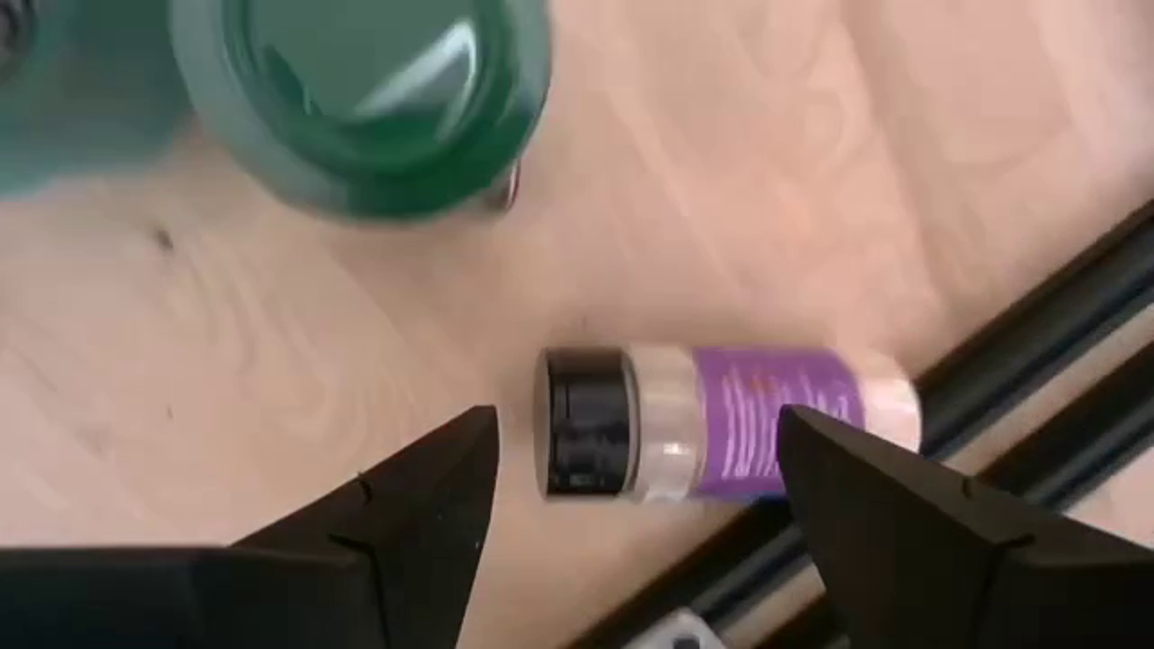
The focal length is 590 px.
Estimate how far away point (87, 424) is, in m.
0.17
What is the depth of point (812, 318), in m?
0.20
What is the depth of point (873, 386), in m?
0.17
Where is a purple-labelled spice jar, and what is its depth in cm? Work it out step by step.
Position in the image: (722, 428)
Opposite edges: (726, 500), (728, 348)
Size in pixels = √((728 - 726)² + (500 - 348)²) = 152 px
Real size ≈ 4.3 cm
Depth = focal length × real size / size in pixels = 590 × 4.3 / 152 = 16.7 cm
